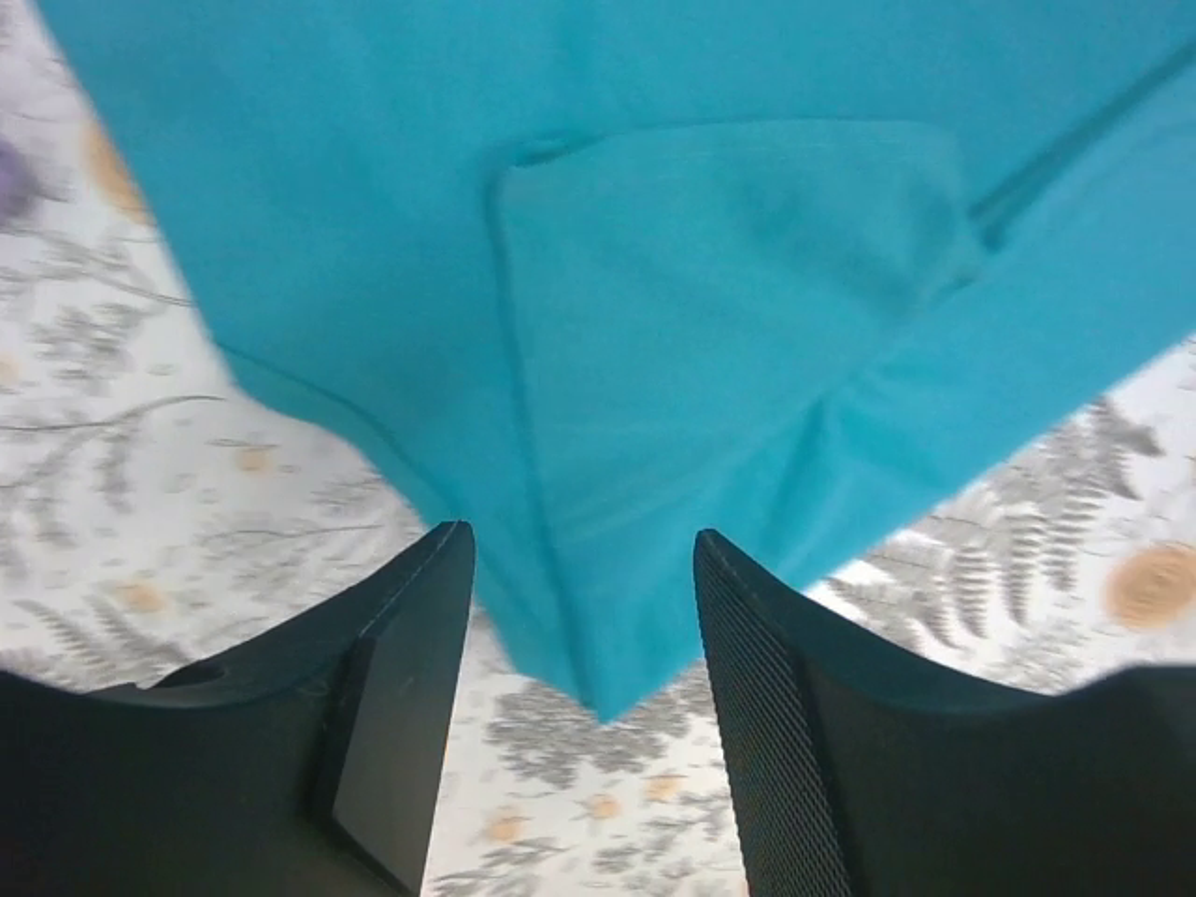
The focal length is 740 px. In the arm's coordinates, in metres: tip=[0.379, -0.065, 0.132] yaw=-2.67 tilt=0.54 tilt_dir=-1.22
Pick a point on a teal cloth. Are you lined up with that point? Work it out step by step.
Teal cloth: pixel (632, 275)
Going straight down, the gripper lands at: (558, 400)
Error right in the image ~ 0.025 m
Error up in the image ~ 0.042 m
Image right, in the arm's axes = (cos(yaw), sin(yaw)) = (cos(-2.67), sin(-2.67)) = (-0.891, -0.454)
Image up, in the arm's axes = (-sin(yaw), cos(yaw)) = (0.454, -0.891)
Move = error right * image right + error up * image up = 0.025 * (-0.891, -0.454) + 0.042 * (0.454, -0.891) = (-0.003, -0.049) m
New position = tip + move = (0.379, -0.065) + (-0.003, -0.049) = (0.376, -0.114) m
Distance to move = sqrt((-0.003)**2 + (-0.049)**2) = 0.049 m
Lined up (within 0.02 m)? 0.049 >= 0.02, so no
